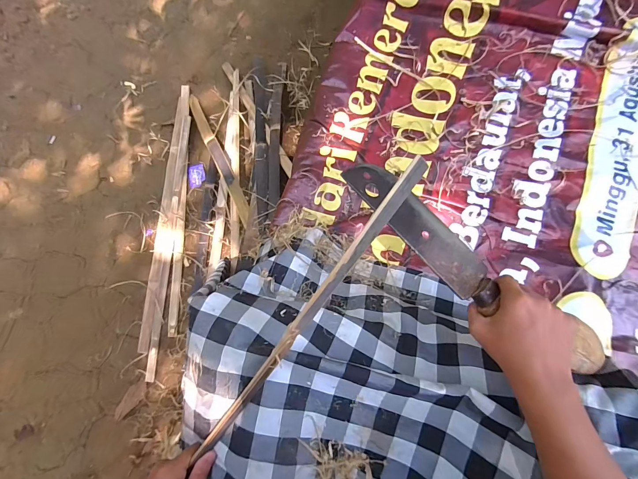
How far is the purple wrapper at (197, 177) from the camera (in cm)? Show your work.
Endpoints: (196, 163), (196, 188)
Physical span ≈ 8.6 cm
Apparent span = 188 - 163 = 25 px
Focal length ≈ 310 px
Distance = focal length × physical span / apparent span = 310 × 8.6 / 25 = 106.6 cm
